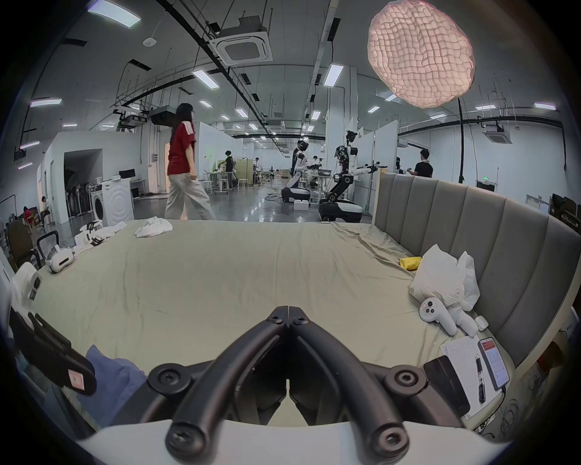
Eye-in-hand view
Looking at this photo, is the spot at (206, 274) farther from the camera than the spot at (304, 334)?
Yes.

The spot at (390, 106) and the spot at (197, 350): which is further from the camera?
I think the spot at (390, 106).

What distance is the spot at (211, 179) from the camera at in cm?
I'd say 578.4cm.

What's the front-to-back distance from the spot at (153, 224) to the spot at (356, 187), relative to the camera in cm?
By about 326.9cm.

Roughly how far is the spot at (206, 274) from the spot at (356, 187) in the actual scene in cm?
About 424.6cm.

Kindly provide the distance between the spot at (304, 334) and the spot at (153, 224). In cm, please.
I'd say 107.5cm.

